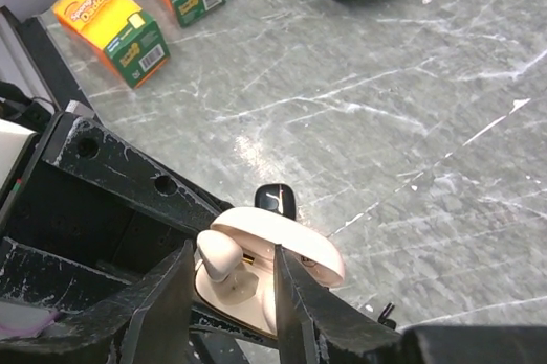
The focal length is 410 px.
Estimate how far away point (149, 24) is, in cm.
48.6
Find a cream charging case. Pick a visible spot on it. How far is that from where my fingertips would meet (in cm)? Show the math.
Where the fingertips would meet: pixel (231, 257), depth ~ 14.9 cm
Cream charging case: pixel (244, 297), depth ~ 16.0 cm
Ahead = object depth - fingertip depth = 16.0 - 14.9 = 1.1 cm
Right of the fingertips ~ 0.5 cm
Down from the fingertips ~ 1.7 cm
Distance = sqrt(ahead**2 + right**2 + down**2) = sqrt(1.1**2 + 0.5**2 + 1.7**2) = 2.1 cm
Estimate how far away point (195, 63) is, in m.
0.541
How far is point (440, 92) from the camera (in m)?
0.487
